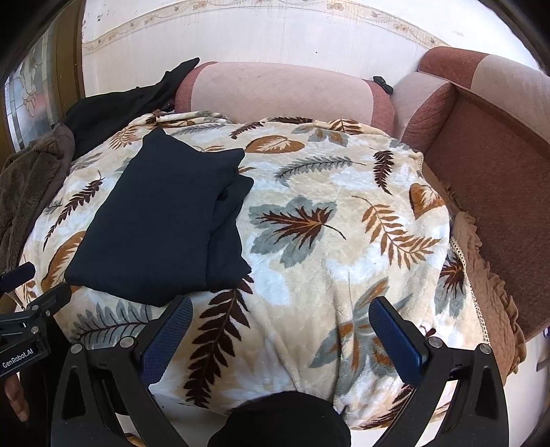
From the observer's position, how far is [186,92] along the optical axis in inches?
22.28

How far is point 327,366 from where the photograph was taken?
19.3 centimetres

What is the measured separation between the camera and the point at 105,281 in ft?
0.533

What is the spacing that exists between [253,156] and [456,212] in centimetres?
52.8

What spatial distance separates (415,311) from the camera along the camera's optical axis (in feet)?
0.666

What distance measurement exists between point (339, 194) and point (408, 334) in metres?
0.328

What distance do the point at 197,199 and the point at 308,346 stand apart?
8.14 inches

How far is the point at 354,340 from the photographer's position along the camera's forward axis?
197mm

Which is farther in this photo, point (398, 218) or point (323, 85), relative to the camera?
point (323, 85)

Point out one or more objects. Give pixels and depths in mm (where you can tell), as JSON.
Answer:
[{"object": "garment", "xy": [162, 227], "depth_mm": 203}, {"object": "blanket", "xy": [343, 213], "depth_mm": 334}, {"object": "brown sofa seat", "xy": [498, 193]}]

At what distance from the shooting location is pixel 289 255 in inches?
10.67

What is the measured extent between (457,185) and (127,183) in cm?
79.2

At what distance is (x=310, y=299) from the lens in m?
0.231

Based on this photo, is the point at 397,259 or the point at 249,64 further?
the point at 249,64

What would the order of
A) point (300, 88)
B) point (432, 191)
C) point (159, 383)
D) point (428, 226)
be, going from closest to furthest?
1. point (159, 383)
2. point (428, 226)
3. point (432, 191)
4. point (300, 88)

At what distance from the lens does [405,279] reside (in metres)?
0.254

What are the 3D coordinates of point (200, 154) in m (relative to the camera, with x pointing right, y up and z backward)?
(-0.123, 0.128, -0.303)

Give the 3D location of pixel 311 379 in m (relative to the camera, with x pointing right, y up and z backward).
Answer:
(0.036, -0.157, -0.191)
